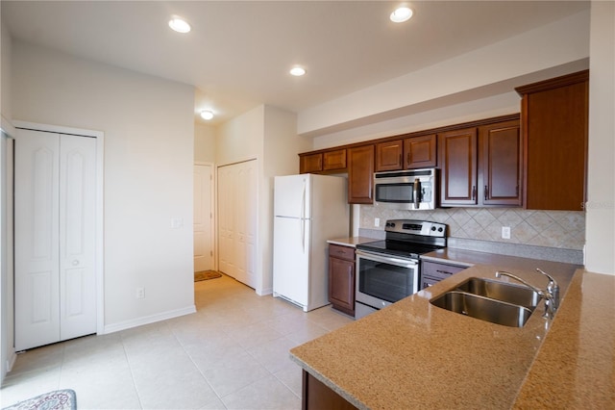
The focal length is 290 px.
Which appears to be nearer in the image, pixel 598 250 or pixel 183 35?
pixel 598 250

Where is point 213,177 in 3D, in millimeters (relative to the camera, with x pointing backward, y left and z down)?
(-5527, 1816, -531)

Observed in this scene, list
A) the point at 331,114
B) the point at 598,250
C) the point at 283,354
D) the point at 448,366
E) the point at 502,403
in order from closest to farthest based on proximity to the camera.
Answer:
the point at 502,403 → the point at 448,366 → the point at 598,250 → the point at 283,354 → the point at 331,114

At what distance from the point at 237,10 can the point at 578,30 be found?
247 centimetres

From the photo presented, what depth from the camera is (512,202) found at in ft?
8.04

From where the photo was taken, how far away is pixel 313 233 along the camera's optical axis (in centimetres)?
363

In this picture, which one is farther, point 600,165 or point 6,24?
point 6,24

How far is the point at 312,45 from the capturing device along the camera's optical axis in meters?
2.56

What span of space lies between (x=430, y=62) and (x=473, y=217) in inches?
63.8

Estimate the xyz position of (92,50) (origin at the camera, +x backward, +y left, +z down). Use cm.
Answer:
(-270, 203, -146)

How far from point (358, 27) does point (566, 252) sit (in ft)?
8.33

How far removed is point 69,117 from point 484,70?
3.91 meters

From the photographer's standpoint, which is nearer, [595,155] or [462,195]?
[595,155]

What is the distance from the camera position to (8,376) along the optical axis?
2236mm

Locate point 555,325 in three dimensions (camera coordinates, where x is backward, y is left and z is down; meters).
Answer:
(-0.88, -0.77, 0.37)

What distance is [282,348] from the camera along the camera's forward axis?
2.73 m

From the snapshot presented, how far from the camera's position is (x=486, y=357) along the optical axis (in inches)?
38.4

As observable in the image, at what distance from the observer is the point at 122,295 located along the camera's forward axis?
3.08 m

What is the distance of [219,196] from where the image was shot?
5488mm

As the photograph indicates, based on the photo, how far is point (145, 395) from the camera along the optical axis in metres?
2.07

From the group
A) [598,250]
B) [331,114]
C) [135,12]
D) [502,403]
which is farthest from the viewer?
[331,114]

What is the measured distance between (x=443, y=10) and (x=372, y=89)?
1384mm

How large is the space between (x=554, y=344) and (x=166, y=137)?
3.66m
